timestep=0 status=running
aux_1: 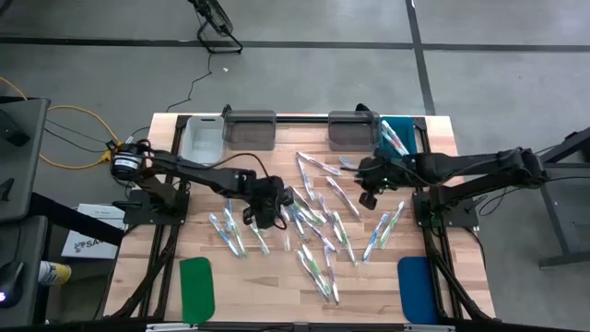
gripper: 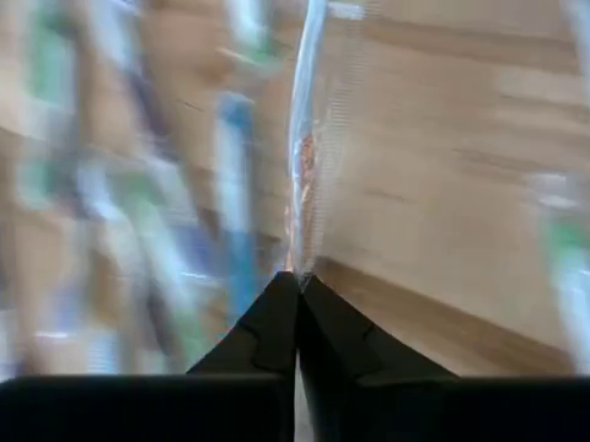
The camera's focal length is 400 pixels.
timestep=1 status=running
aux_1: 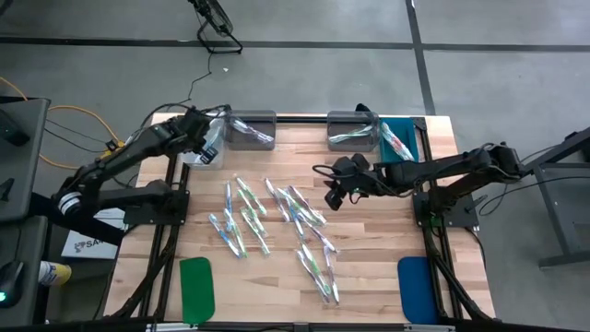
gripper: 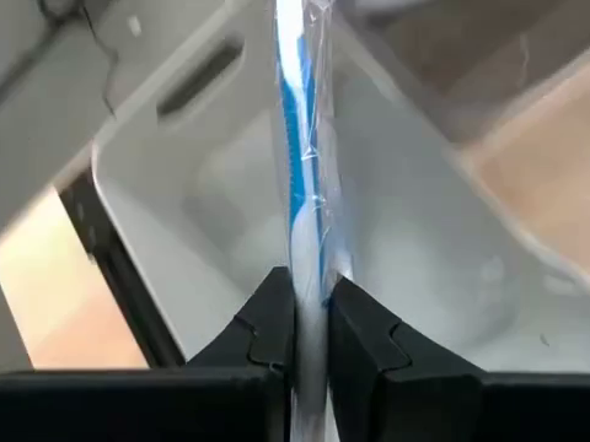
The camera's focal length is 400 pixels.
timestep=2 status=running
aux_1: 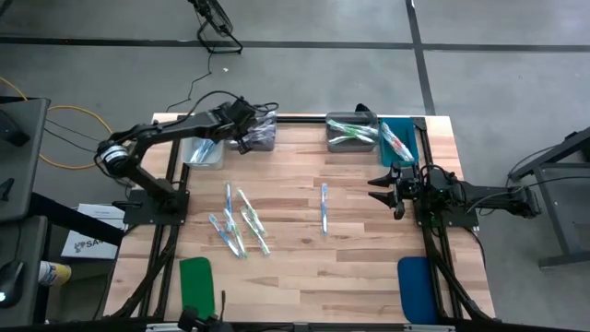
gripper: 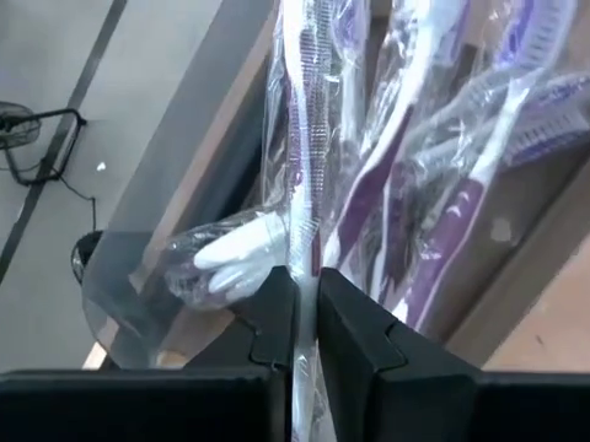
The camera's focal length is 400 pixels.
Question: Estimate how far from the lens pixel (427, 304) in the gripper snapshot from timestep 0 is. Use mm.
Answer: 157

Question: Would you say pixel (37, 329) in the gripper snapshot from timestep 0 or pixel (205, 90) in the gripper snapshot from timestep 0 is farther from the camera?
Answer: pixel (37, 329) in the gripper snapshot from timestep 0

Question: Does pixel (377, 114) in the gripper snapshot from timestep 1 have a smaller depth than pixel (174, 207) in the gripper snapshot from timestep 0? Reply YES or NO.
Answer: NO

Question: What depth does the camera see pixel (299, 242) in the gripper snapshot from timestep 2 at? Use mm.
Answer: 102

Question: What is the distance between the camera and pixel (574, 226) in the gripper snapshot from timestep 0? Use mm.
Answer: 138

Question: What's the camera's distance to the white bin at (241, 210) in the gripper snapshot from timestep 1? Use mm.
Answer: 254

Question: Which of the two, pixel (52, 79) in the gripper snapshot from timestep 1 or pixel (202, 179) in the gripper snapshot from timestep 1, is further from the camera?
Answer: pixel (52, 79) in the gripper snapshot from timestep 1

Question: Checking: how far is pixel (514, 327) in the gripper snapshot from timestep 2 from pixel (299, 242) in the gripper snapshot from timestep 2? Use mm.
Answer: 122

